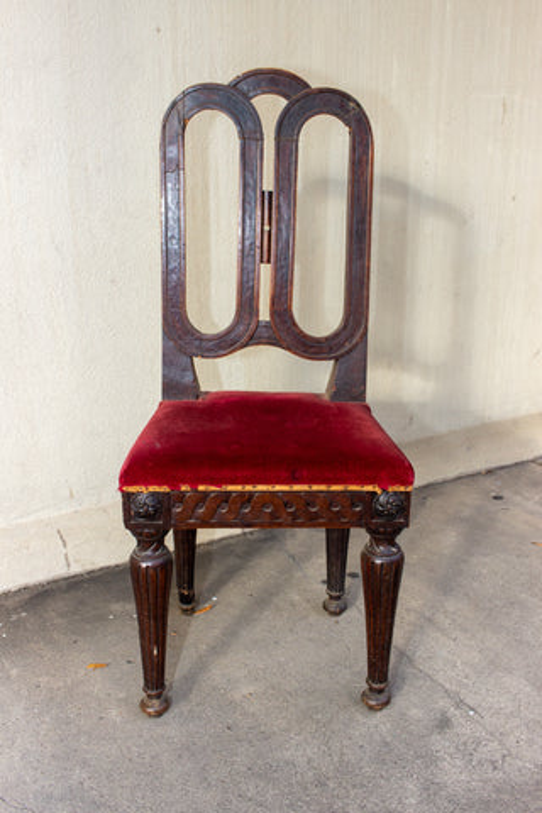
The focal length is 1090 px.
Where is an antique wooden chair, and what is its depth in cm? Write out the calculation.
Location: (258, 425)
Edges: (156, 715), (268, 70)
Apparent size = √((268 − 156)² + (715 − 70)²) = 655 px
True size ≈ 112.1 cm
Depth = focal length × true size / apparent size = 1090 × 112.1 / 655 = 186.5 cm
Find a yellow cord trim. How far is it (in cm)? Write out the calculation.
Location: (266, 486)
Edges: (121, 490), (409, 490)
Apparent size = 409 − 121 = 288 px
True size ≈ 47.4 cm
Depth = focal length × true size / apparent size = 1090 × 47.4 / 288 = 179.4 cm
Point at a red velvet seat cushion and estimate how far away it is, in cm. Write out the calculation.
Location: (263, 444)
Edges: (134, 444), (405, 458)
Apparent size = √((405 − 134)² + (458 − 444)²) = 271 px
True size ≈ 45.2 cm
Depth = focal length × true size / apparent size = 1090 × 45.2 / 271 = 181.8 cm
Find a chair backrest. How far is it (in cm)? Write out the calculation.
Location: (266, 232)
Edges: (266, 70), (266, 341)
Apparent size = 341 − 70 = 271 px
True size ≈ 51.5 cm
Depth = focal length × true size / apparent size = 1090 × 51.5 / 271 = 207.1 cm
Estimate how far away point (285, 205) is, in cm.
206.3
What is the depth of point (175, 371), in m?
2.070
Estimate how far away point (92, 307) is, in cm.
241.2
